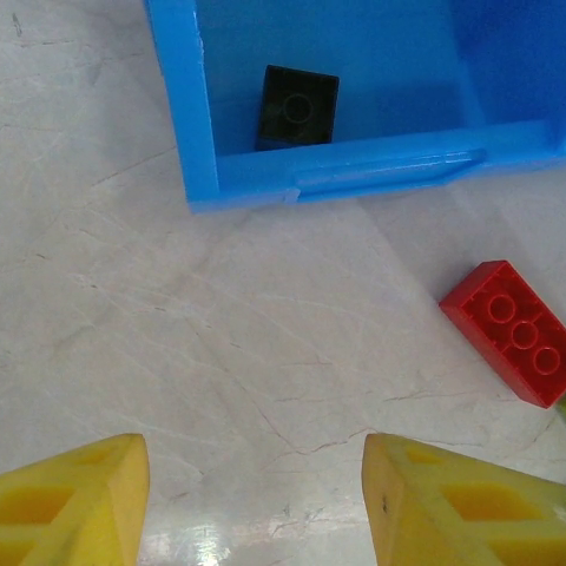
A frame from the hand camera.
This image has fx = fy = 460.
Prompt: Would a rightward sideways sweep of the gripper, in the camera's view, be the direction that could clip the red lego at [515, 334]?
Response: yes

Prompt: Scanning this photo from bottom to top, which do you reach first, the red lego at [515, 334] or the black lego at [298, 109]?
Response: the red lego

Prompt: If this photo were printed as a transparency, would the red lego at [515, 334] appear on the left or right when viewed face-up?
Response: right

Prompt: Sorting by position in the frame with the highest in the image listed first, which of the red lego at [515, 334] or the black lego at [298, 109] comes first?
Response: the black lego

